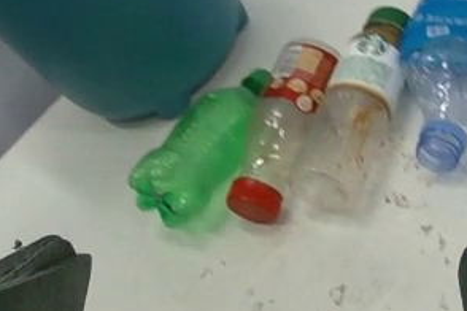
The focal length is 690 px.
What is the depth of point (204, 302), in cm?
50.1
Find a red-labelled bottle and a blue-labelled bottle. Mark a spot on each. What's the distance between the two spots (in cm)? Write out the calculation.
Red-labelled bottle: at (305, 64), depth: about 53.5 cm
Blue-labelled bottle: at (464, 42), depth: about 48.7 cm
Difference across the image: about 11.1 cm
Depth difference = 53.5 - 48.7 = 4.8 cm
Straight-line distance = sqrt(difference across the image^2 + depth difference^2) = sqrt(11.1^2 + 4.8^2) = 12.1 cm
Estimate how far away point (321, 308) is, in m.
0.452
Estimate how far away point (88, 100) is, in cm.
64.5
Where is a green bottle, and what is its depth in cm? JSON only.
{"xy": [178, 175], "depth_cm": 51.4}
